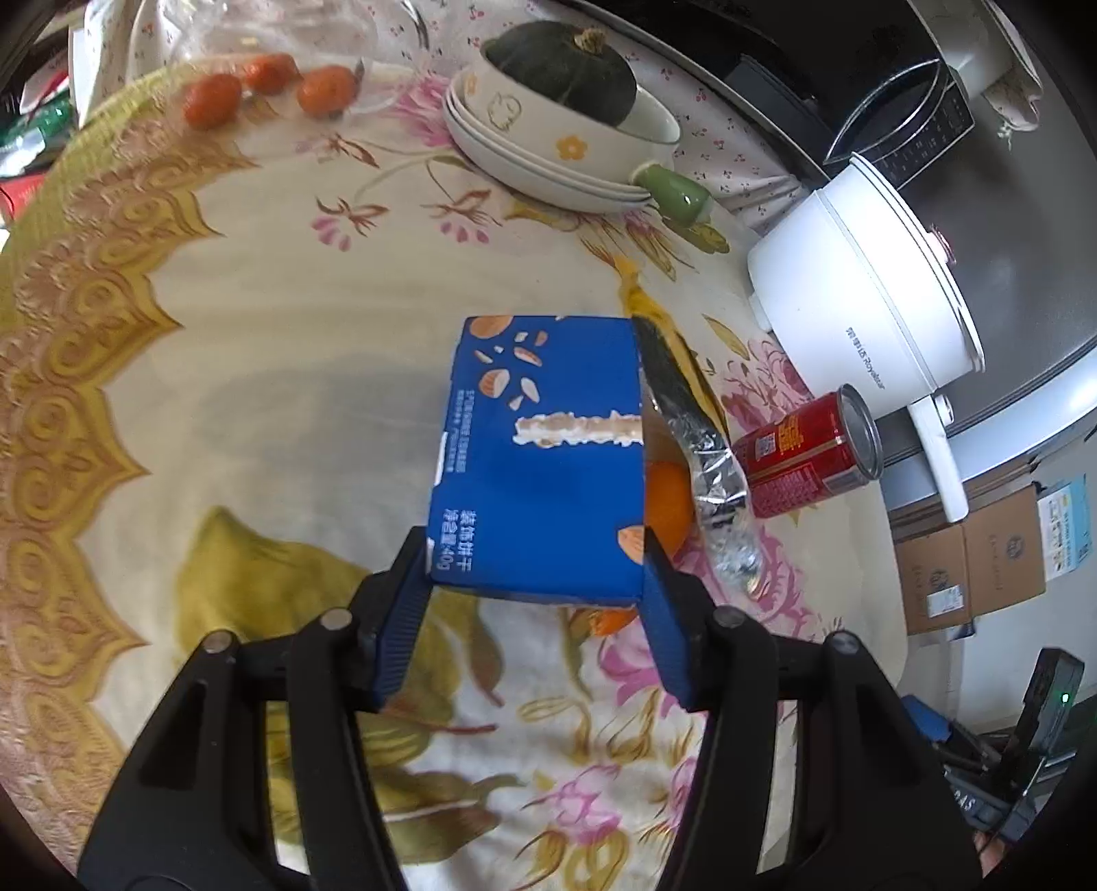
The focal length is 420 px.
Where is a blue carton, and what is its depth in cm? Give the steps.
Position in the image: (539, 484)
Edge pixels: (439, 457), (643, 462)
Apparent size = √((643 − 439)² + (462 − 457)²) = 204 px
Real size ≈ 5.6 cm
Distance from the camera = focal length × real size / apparent size = 420 × 5.6 / 204 = 11.5 cm
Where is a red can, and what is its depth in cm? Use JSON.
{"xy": [821, 449], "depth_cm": 16.0}
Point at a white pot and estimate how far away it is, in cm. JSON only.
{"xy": [855, 289], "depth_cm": 23.2}
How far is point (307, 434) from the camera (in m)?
0.14
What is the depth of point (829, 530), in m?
0.26
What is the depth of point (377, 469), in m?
0.14
